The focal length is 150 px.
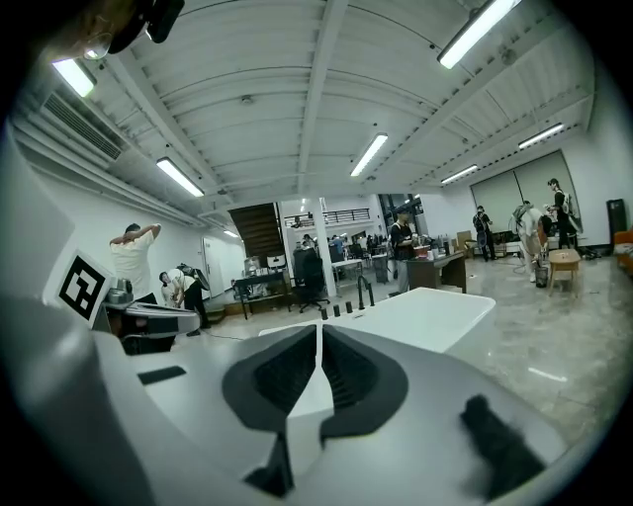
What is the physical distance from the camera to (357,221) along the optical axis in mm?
5575

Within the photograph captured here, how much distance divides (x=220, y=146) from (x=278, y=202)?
2224mm

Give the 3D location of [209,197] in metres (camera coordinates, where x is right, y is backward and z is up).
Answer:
(-2.729, -3.067, 1.356)

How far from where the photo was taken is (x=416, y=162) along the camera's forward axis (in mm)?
3056

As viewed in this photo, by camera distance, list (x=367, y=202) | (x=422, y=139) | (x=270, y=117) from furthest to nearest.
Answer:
(x=367, y=202), (x=422, y=139), (x=270, y=117)

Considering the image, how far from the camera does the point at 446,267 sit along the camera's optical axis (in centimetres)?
196.8

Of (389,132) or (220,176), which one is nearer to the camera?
(389,132)

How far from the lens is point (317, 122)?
1766mm

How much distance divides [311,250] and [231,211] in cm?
260.4

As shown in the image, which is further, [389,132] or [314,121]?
[389,132]

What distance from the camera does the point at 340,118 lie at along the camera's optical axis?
1.72 metres

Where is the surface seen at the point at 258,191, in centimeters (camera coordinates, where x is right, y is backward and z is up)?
(-156.3, -349.9, 155.5)

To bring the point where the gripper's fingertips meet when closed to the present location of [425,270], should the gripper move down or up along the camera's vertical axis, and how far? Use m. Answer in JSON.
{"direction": "down", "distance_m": 0.177}

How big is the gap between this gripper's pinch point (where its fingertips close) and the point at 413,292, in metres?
1.50

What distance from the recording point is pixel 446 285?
200.2 cm

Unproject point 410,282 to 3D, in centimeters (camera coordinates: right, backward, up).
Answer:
(130.2, -192.7, -43.2)

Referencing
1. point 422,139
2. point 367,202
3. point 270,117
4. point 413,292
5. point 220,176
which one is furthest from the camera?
point 367,202

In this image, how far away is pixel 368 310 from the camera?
3.620 ft

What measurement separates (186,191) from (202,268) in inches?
103.91

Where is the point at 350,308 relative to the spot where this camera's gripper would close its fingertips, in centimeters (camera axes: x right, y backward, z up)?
(24.9, -101.7, -39.5)

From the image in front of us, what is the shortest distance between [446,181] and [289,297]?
556.1 cm

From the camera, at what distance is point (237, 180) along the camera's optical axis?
2833 millimetres

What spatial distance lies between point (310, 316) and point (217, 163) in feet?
10.71

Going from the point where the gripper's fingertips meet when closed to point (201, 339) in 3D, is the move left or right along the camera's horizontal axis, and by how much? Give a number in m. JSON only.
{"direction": "left", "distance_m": 2.106}

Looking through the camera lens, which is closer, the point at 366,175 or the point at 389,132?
the point at 389,132

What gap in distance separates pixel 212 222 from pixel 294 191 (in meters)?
2.76

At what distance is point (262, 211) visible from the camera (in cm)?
426.0
